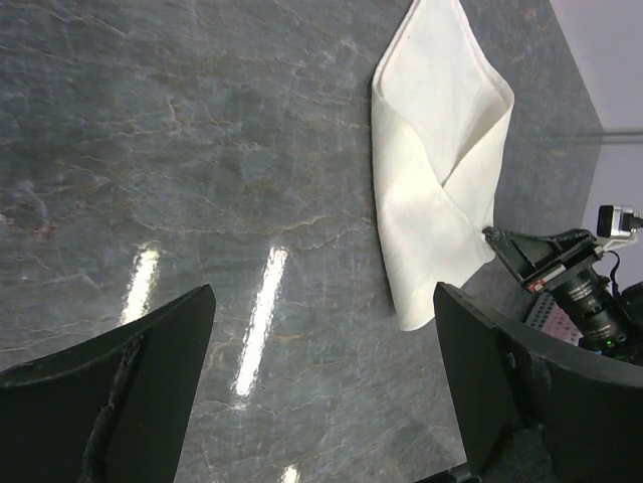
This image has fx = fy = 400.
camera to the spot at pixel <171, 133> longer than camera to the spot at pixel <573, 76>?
No.
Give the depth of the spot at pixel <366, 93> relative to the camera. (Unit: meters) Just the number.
0.339
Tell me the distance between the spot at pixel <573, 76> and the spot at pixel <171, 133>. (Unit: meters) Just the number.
0.727
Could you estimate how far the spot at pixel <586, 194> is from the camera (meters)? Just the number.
0.865
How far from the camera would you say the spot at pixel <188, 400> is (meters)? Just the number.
0.121
